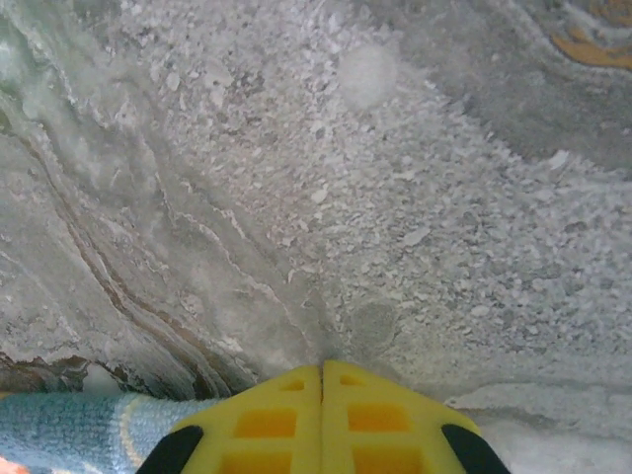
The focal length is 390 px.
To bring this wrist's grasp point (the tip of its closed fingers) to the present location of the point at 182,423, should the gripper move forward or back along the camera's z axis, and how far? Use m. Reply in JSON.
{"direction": "back", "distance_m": 0.027}

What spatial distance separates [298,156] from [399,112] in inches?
0.93

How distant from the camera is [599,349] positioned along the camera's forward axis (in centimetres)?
7.4

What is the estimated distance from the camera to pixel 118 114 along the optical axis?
100mm

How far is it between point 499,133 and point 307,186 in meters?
0.040

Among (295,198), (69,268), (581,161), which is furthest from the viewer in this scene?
(69,268)

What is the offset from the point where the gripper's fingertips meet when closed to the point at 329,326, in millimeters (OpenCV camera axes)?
(2, -14, 0)

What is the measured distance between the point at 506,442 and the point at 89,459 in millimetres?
119

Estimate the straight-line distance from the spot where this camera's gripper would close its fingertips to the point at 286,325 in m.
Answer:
0.016

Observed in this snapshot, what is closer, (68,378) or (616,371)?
(616,371)

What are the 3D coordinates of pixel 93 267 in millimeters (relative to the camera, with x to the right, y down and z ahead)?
(-68, 9, 116)

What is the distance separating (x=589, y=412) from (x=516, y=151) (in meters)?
0.055

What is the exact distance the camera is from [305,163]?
0.283ft

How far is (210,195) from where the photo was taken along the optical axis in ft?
0.316

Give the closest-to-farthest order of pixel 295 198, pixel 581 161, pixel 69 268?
1. pixel 581 161
2. pixel 295 198
3. pixel 69 268

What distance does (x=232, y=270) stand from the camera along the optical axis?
0.099 metres

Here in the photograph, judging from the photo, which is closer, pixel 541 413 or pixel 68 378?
pixel 541 413

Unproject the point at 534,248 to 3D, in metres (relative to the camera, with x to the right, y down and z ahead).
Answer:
(0.042, 0.002, 0.074)

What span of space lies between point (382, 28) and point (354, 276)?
5.2 cm

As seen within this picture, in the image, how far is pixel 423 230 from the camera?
0.081 meters

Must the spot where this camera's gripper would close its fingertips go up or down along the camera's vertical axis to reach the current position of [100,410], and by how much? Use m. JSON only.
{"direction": "down", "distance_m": 0.018}

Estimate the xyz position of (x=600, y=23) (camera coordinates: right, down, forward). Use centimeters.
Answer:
(4.7, -3.6, 6.4)

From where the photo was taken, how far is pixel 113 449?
113 mm

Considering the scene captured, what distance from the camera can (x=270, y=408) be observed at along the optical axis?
71mm

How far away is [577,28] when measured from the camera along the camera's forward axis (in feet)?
0.212

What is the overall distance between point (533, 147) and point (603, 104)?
0.041 ft

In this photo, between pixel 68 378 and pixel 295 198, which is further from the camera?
pixel 68 378
